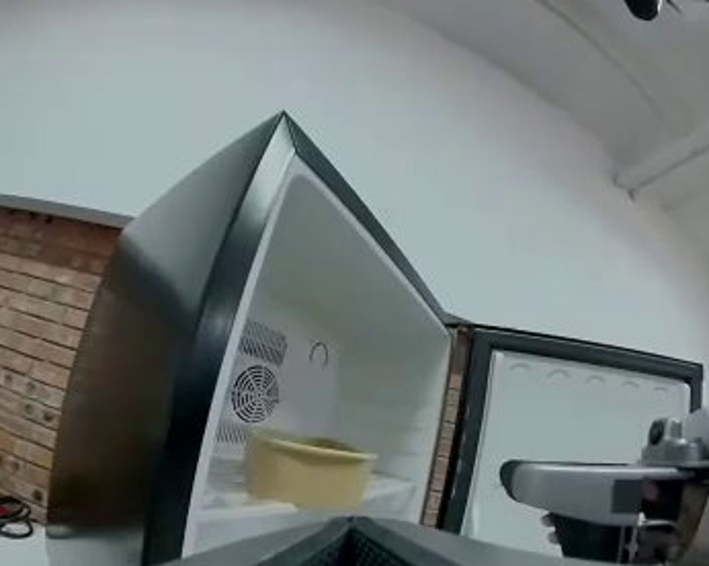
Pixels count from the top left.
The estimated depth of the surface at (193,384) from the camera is 0.134 metres.
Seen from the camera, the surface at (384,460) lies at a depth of 0.427 metres.
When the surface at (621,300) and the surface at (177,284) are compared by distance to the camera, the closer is the surface at (177,284).
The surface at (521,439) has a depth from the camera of 0.374 metres.
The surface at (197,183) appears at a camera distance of 0.238 metres.
